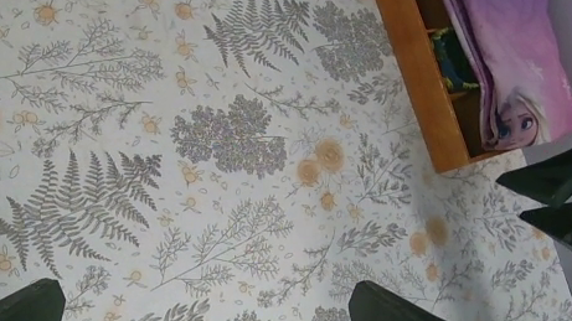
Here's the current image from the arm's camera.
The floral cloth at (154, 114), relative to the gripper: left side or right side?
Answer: To line up with the floral cloth at (154, 114), the gripper must shift left.
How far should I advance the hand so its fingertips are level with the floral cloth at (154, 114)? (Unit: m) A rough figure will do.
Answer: The gripper's remaining advance to be level with the floral cloth at (154, 114) is 0.29 meters.
